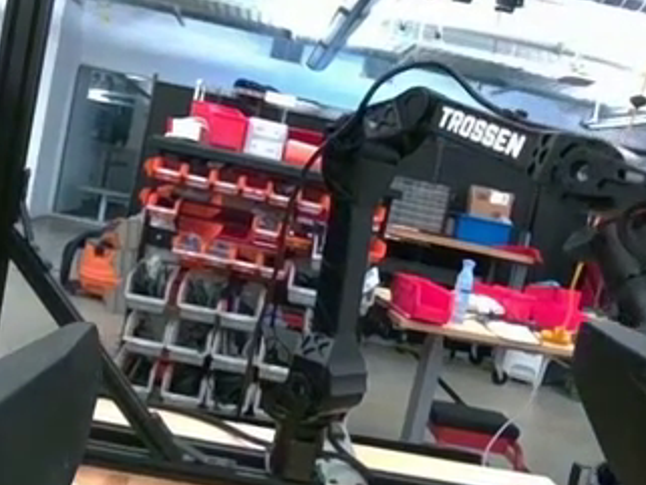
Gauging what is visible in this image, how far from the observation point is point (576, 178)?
1.708 ft

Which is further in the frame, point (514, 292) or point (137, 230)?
point (514, 292)

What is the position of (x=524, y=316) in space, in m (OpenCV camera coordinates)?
(0.782, 0.292, 2.619)

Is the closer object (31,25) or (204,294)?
(31,25)

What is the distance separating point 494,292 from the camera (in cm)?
264.1

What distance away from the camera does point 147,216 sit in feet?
7.405

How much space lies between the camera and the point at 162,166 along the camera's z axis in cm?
221.6

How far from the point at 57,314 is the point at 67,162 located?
4.545 m

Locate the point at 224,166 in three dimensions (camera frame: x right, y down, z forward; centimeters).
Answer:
(-34.5, -26.4, 223.5)

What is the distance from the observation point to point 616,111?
5.045m

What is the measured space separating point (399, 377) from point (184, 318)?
74.11 inches

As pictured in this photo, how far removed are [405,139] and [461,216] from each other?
3.551 meters

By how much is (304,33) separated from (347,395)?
4.331m

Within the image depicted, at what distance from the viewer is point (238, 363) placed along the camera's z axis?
2.245 m

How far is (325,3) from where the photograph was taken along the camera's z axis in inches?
179.79

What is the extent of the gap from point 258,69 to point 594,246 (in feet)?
15.366

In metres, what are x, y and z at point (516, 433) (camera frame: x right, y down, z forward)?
(0.756, 0.755, 2.632)

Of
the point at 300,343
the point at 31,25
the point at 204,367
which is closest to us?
the point at 31,25

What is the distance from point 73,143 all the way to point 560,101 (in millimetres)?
3717

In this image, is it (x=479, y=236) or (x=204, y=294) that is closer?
(x=204, y=294)

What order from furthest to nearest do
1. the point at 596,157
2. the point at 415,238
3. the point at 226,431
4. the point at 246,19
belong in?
the point at 246,19, the point at 415,238, the point at 226,431, the point at 596,157

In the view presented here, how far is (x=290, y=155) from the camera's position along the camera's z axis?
230.8cm

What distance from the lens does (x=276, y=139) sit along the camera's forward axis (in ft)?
7.526
